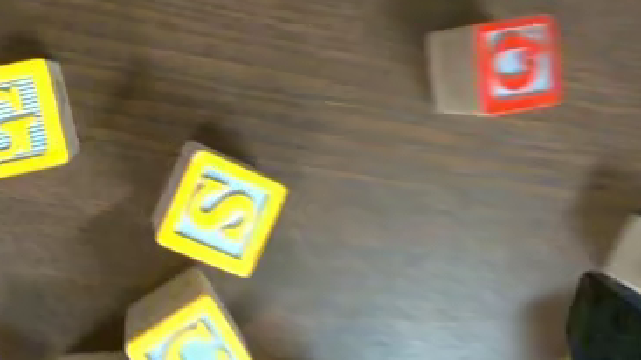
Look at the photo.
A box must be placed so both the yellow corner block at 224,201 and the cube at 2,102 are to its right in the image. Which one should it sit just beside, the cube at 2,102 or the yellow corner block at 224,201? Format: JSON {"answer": "the cube"}
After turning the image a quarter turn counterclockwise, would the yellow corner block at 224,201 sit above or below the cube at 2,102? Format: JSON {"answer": "above"}
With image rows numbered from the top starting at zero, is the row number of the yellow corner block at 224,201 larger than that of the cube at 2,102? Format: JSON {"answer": "yes"}
